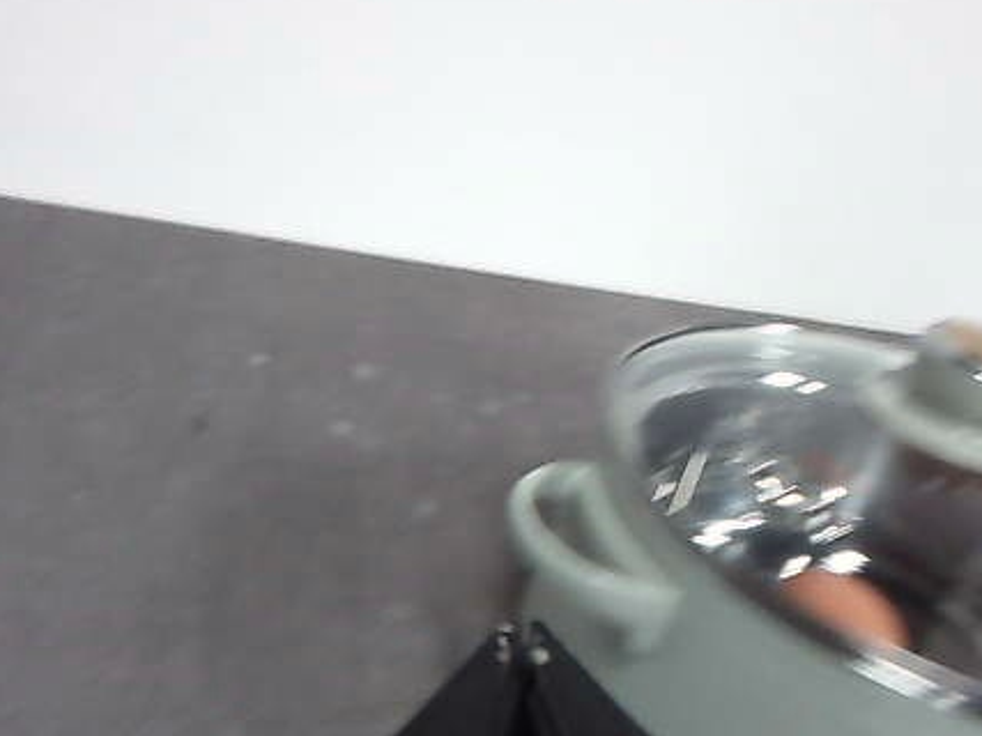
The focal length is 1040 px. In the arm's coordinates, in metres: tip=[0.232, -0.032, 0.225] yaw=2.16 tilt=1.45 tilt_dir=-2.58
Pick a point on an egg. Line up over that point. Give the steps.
Egg: pixel (845, 599)
Where the gripper would land: below the image
Offset right in the image: about 0.155 m
Offset up in the image: about 0.219 m
Image right, in the arm's axes = (cos(yaw), sin(yaw)) = (cos(2.16), sin(2.16)) = (-0.556, 0.831)
Image up, in the arm's axes = (-sin(yaw), cos(yaw)) = (-0.831, -0.556)
Move = offset right * image right + offset up * image up = 0.155 * (-0.556, 0.831) + 0.219 * (-0.831, -0.556) = (-0.268, 0.007) m
New position = tip + move = (0.232, -0.032) + (-0.268, 0.007) = (-0.036, -0.025) m
Distance to move = sqrt((-0.268)^2 + 0.007^2) = 0.268 m
Lined up already (within 0.02 m)? 0.268 >= 0.02, so no
